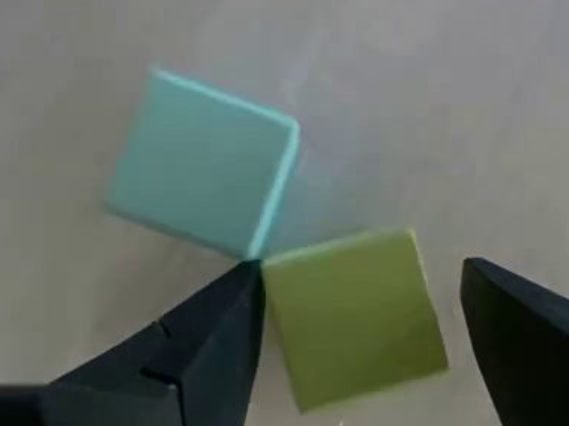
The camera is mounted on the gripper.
<question>If the teal cube at (204, 161) drifted to the left in the image and the yellow-green cube at (355, 317) didn't move, would the two get closer horizontally?</question>
<answer>no</answer>
<question>If objects were handed over in order from the top of the image to the bottom, which of the teal cube at (204, 161) or the yellow-green cube at (355, 317) would be handed over last?</question>
<answer>the yellow-green cube</answer>
<question>If the teal cube at (204, 161) were shoved straight away from the yellow-green cube at (355, 317), which way would it slide in the camera's view, left or right?</question>
<answer>left</answer>
